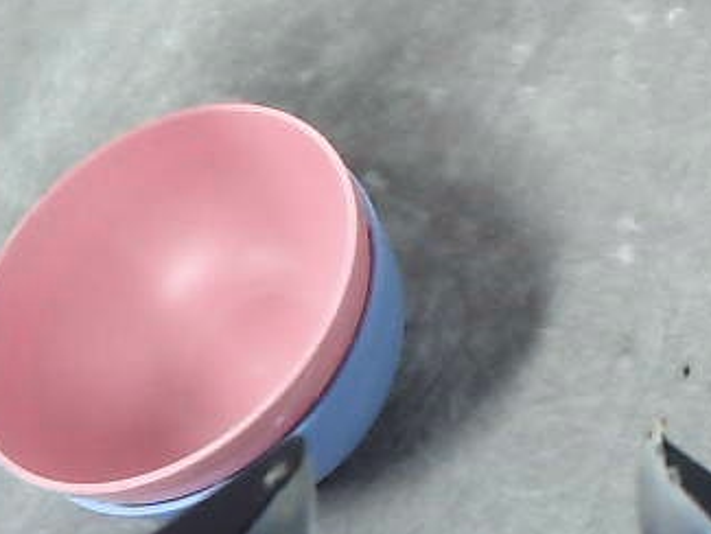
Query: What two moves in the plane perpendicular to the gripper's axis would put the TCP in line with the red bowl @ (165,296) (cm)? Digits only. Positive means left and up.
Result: 13.1, -8.9
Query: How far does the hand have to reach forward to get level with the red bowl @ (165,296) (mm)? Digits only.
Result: 270
